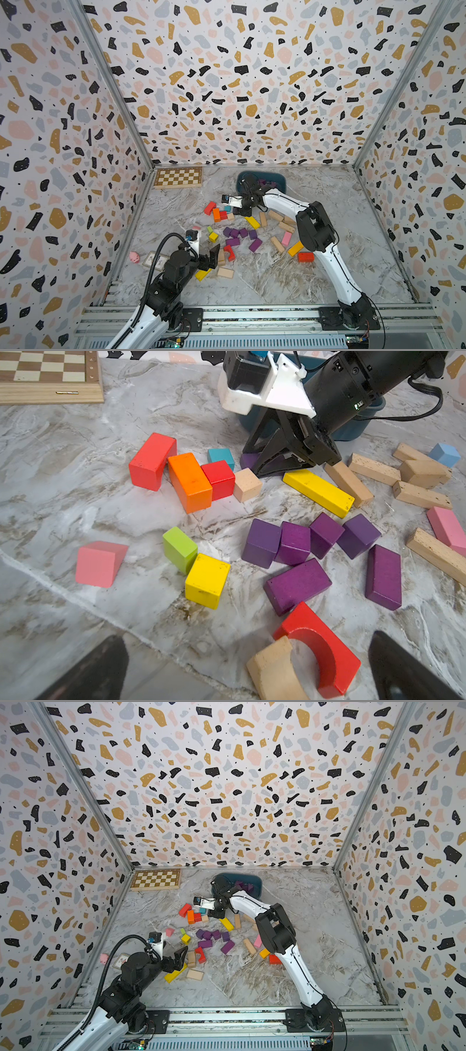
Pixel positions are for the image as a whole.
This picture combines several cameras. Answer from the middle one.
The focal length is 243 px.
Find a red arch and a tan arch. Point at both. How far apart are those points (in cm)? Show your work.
Red arch: at (322, 642), depth ≈ 18.5 cm
Tan arch: at (275, 677), depth ≈ 17.3 cm
Offset in the image plane ≈ 4.1 cm
Depth offset = 18.5 − 17.3 = 1.2 cm
Distance = √(offset in the image plane² + depth offset²) = √(4.1² + 1.2²) = 4.3 cm
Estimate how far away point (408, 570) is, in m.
0.275
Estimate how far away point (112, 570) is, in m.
0.201
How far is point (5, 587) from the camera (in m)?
0.189
